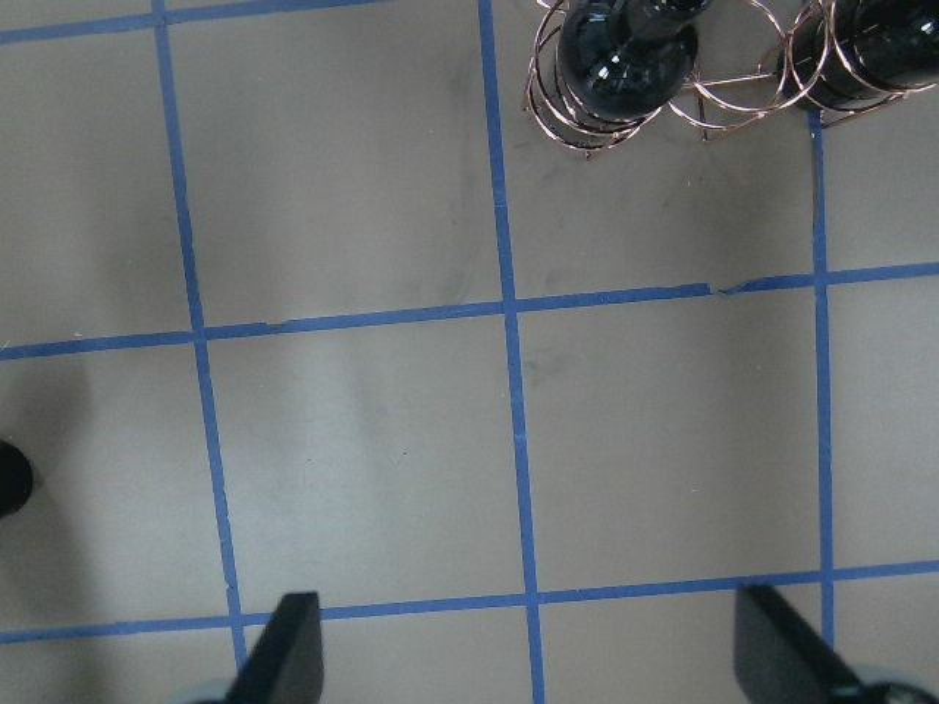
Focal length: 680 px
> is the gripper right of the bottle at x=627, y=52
No.
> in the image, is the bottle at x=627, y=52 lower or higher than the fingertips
In the image, the bottle at x=627, y=52 appears higher than the fingertips.
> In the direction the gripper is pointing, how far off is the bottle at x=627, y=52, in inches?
About 7.3 in, forward only.
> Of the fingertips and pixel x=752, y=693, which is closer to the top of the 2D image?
The fingertips are nearer the top of the 2D image than pixel x=752, y=693.
